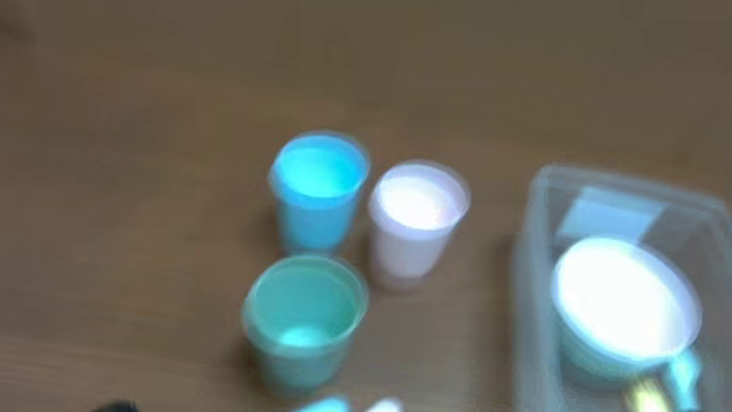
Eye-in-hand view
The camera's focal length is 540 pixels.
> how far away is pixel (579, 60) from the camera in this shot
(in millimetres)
It's about 602 mm away.
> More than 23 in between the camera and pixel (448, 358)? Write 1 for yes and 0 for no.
0
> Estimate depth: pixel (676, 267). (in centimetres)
It's roughly 49.9 cm from the lens.
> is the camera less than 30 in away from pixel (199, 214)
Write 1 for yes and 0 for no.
1
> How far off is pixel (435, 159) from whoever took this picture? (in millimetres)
The camera is 628 mm from pixel (435, 159).
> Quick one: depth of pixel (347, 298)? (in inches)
It's roughly 15.4 in from the lens.
